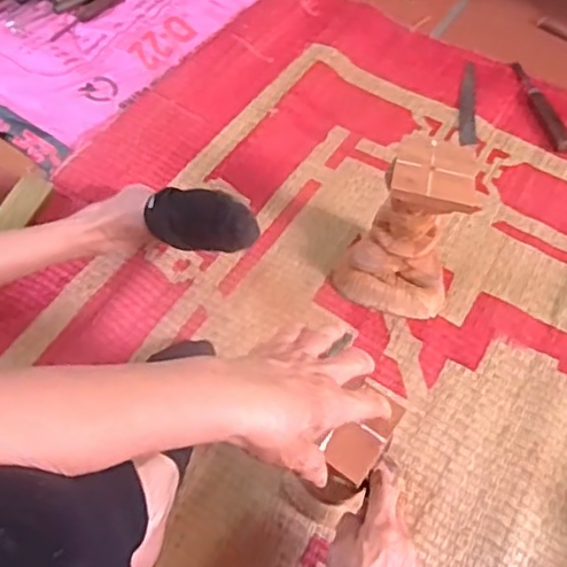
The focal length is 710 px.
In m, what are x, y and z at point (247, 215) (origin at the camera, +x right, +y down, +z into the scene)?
(-0.034, -0.065, 0.644)

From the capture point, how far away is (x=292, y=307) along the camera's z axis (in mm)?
778

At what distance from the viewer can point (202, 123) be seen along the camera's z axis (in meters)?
0.897

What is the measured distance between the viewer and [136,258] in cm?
78.7

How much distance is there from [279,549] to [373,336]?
0.771ft

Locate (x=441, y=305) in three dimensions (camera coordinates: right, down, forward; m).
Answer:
(0.173, 0.021, 0.791)

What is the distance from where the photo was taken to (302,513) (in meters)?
0.670

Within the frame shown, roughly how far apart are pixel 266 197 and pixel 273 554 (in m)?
0.396

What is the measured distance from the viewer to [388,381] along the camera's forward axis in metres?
0.750

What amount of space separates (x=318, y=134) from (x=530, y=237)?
0.290 m

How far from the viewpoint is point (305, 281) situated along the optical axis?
793 millimetres

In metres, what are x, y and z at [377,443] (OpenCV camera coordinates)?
(0.068, 0.115, 0.542)

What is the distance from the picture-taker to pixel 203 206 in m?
0.654

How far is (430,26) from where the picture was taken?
1.039 metres

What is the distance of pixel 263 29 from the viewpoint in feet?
3.210

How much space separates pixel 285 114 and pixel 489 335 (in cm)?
37.6

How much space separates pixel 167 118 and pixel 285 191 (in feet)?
0.606

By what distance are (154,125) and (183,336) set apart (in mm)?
294
